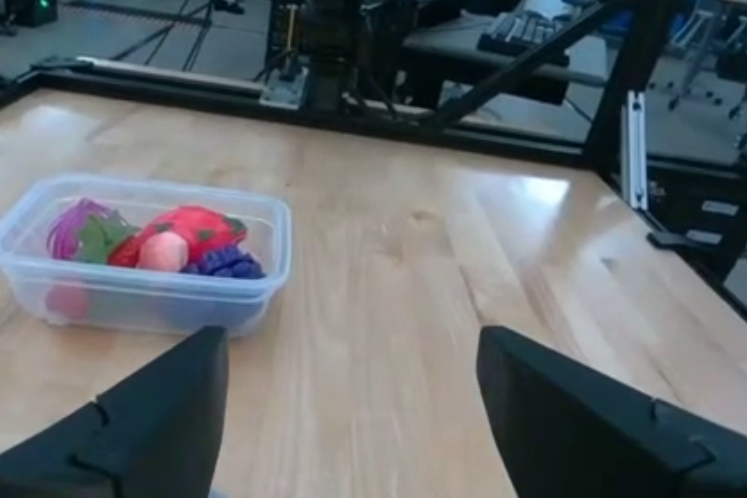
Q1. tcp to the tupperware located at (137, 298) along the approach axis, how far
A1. 203 millimetres.

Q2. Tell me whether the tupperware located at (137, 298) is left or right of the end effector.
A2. Left.

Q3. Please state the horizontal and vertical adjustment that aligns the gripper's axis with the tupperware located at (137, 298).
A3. 106 millimetres to the left / 79 millimetres down.

